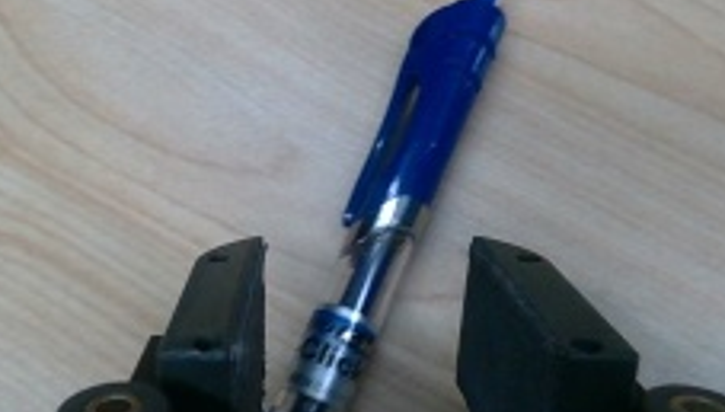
1. Tell me how far it is between the surface at <614, 116> and the blue plastic click pen seen at <372, 282>. Use centimeters. Write numbers in words.
six centimetres
2. Say the depth of the surface at <595, 378>. Use centimeters. Write numbers in words.
seven centimetres
3. the camera and the blue plastic click pen seen at <372, 282> more than 5 centimetres apart? Answer yes or no.
yes
4. Could you estimate how far the surface at <14, 276> is from the camera, in centimeters? Write numbers in words.
thirteen centimetres
5. How far does the camera sit from the surface at <135, 314>, in centimeters? Write numbers in words.
twelve centimetres
6. Give the depth of the surface at <614, 116> relative to the camera. Use centimeters. Write numbers in words.
fourteen centimetres
7. Judging from the image, how far is the surface at <36, 84> from the surface at <14, 276>, in centimeters? Write numbers in words.
four centimetres
8. Guess how far the surface at <640, 110> is from the lens. Use centimeters. Write numbers in words.
fourteen centimetres
